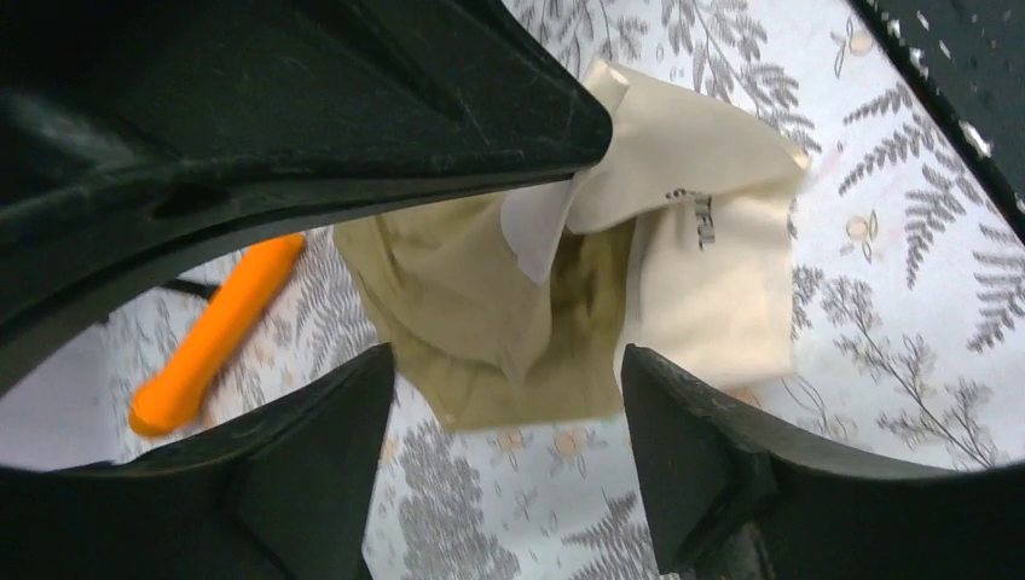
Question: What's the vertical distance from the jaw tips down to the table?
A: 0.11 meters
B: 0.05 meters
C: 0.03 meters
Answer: A

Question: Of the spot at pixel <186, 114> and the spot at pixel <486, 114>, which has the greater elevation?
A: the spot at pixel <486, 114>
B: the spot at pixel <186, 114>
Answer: B

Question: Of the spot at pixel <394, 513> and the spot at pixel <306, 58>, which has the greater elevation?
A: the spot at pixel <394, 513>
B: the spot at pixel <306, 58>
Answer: B

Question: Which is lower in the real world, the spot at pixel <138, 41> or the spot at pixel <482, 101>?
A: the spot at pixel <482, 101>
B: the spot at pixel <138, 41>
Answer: A

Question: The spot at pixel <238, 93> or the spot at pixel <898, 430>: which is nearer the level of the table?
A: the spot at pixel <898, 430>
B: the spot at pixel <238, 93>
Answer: A

